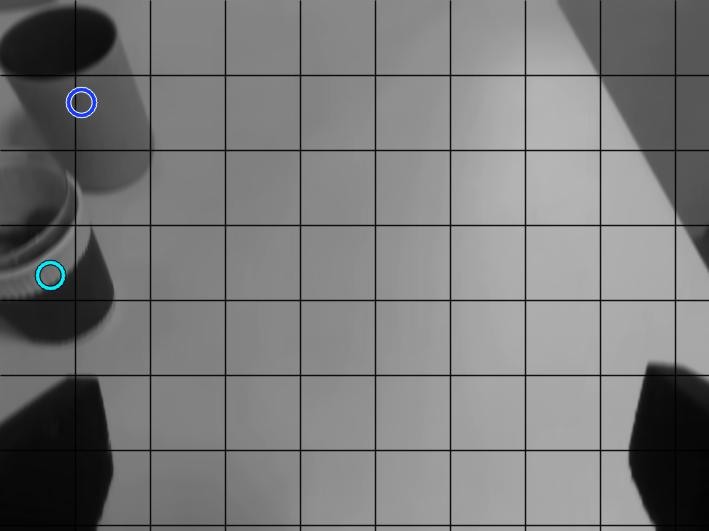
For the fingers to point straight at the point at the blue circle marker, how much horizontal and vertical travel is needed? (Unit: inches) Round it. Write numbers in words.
Left by six inches / up by one inch
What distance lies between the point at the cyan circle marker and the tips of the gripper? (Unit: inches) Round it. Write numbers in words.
Ten inches
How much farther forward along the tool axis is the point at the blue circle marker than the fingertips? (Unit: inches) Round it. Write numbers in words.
Twelve inches
